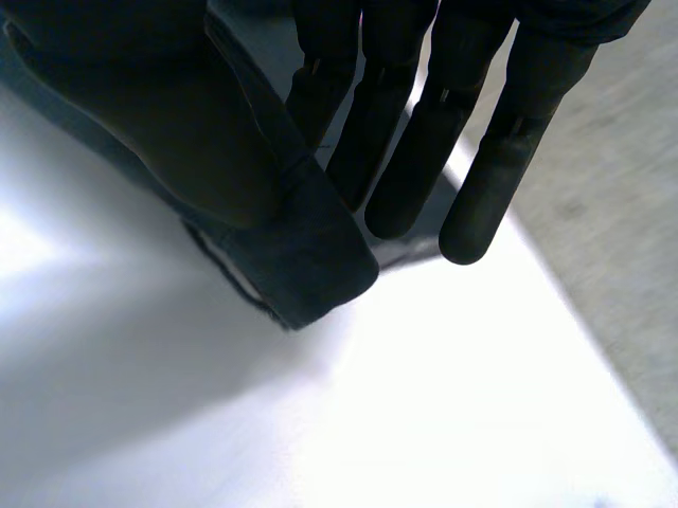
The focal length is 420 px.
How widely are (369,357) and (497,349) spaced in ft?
0.558

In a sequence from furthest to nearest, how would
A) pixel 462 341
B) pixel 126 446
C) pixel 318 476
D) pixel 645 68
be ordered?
pixel 645 68
pixel 462 341
pixel 318 476
pixel 126 446

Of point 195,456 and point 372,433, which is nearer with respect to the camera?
point 195,456

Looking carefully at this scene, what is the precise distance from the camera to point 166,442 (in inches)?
6.28

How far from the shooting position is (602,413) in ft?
1.524

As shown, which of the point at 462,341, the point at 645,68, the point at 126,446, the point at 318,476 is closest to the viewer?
the point at 126,446

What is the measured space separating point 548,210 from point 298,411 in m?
0.532

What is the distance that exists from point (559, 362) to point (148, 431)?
44.0 centimetres

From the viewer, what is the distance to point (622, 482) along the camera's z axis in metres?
0.405

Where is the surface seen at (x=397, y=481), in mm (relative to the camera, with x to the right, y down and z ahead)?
(33, 123, 221)

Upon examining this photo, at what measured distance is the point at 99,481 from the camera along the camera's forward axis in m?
0.141

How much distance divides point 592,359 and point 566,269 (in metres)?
0.128

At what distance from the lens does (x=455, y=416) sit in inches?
11.05

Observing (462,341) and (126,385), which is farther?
(462,341)

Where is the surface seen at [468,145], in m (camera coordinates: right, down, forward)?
(0.211, -0.166, 0.658)

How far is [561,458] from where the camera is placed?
1.142 ft

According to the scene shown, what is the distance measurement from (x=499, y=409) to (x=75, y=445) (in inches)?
11.29

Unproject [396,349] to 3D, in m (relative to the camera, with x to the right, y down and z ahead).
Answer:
(0.041, 0.066, 0.276)

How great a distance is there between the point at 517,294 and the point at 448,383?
0.745 ft

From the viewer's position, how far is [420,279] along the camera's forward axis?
0.340 m

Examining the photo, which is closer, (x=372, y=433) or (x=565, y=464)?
(x=372, y=433)

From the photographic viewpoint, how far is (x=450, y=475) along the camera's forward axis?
24.9 centimetres

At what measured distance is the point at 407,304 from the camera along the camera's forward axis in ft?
1.021
